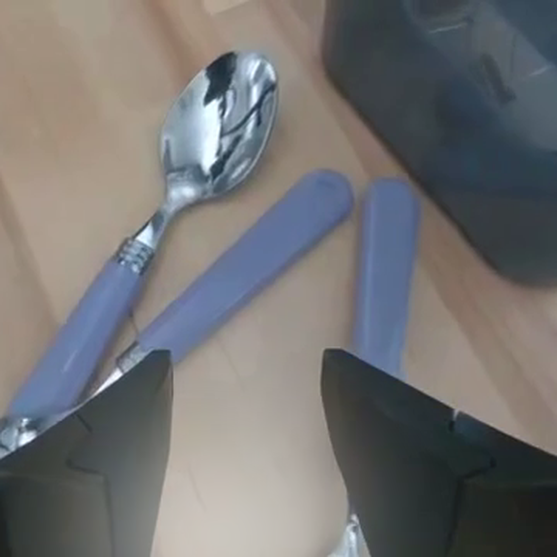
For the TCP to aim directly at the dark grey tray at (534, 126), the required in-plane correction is 65 millimetres right and 49 millimetres up.
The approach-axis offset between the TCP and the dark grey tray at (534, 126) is 24 millimetres.
